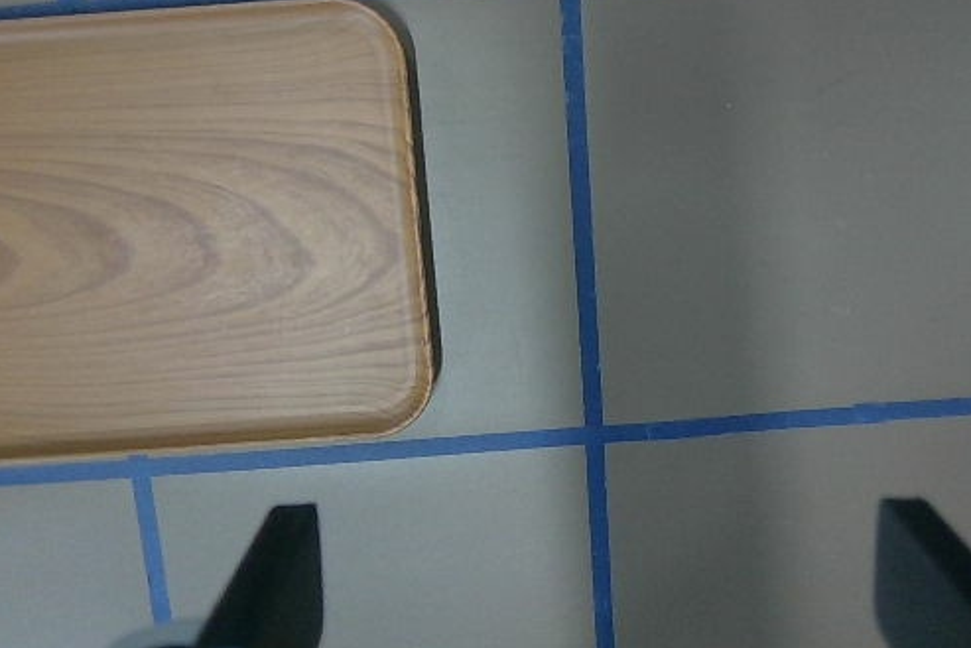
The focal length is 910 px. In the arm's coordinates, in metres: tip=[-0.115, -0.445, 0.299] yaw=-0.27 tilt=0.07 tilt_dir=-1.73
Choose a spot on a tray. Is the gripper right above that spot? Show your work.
Tray: at (154, 247)
Spot straight below the gripper: (541, 206)
Offset right in the picture ≈ -0.195 m
Offset up in the picture ≈ -0.019 m
Picture right, in the arm's axes = (cos(yaw), sin(yaw)) = (cos(-0.27), sin(-0.27)) = (0.964, -0.267)
Picture up, in the arm's axes = (-sin(yaw), cos(yaw)) = (0.267, 0.964)
Move = offset right × picture right + offset up × picture up = -0.195 × (0.964, -0.267) + (-0.019) × (0.267, 0.964) = (-0.193, 0.034) m
Goal = tip + move = (-0.115, -0.445) + (-0.193, 0.034) = (-0.308, -0.411) m
Distance to move = √((-0.193)² + 0.034²) = 0.196 m
Lined up (within 0.02 m)? 0.196 ≥ 0.02, so no
